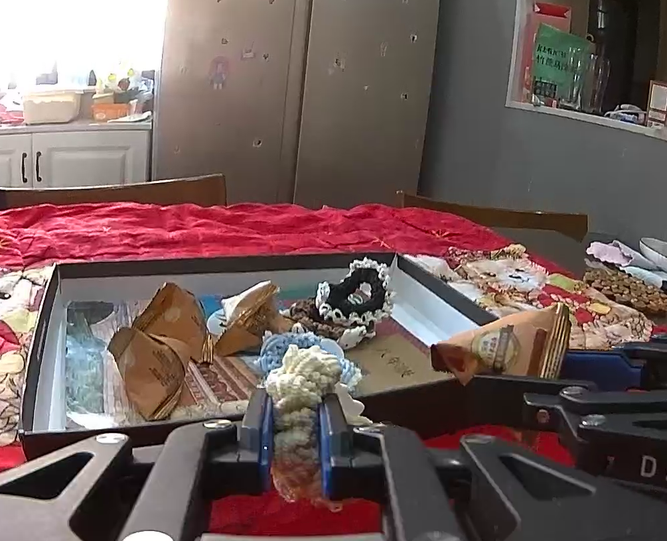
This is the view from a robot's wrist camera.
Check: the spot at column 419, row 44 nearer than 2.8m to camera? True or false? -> true
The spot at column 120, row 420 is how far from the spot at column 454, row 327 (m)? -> 0.274m
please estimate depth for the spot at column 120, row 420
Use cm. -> 24.8cm
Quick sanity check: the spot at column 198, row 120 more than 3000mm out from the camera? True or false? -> false
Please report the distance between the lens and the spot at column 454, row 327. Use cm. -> 40.7cm
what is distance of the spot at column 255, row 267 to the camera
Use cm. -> 43.0cm
